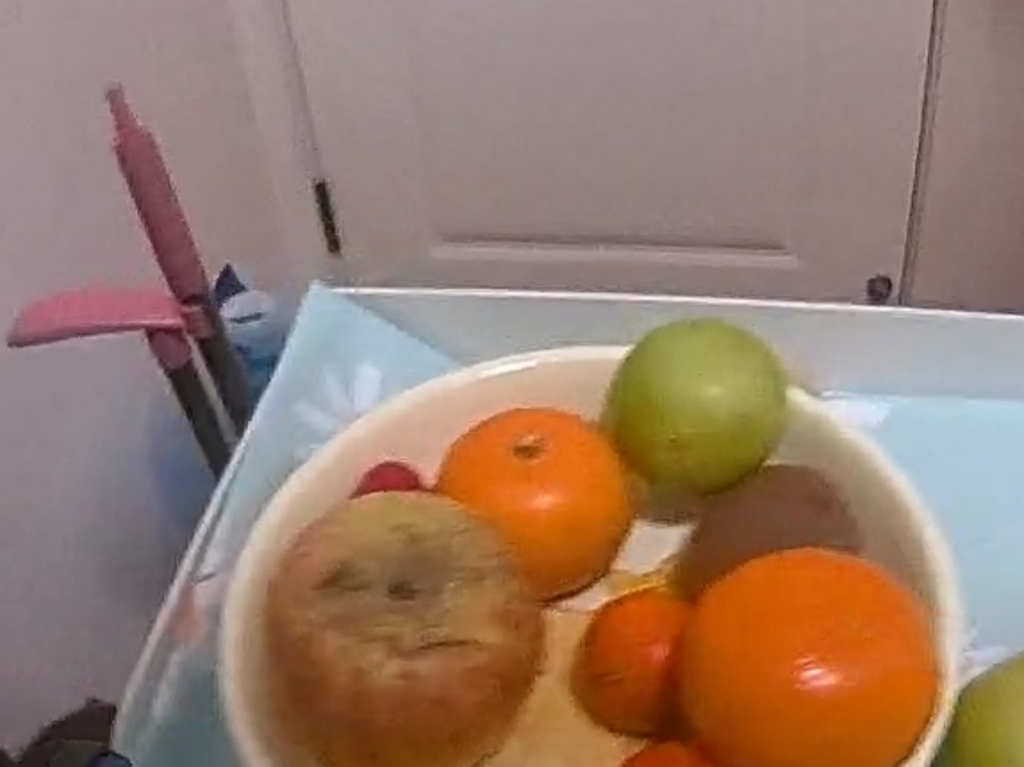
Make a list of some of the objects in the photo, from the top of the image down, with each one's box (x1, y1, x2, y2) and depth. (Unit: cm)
1. pink plastic handle: [107, 86, 212, 334], 45.0 cm
2. pink plastic handle: [7, 285, 189, 359], 51.4 cm
3. green fruit: [603, 319, 789, 494], 30.6 cm
4. orange fruit: [435, 408, 633, 599], 30.0 cm
5. brown kiwi: [674, 464, 862, 598], 29.6 cm
6. orange fruit: [573, 589, 690, 737], 27.1 cm

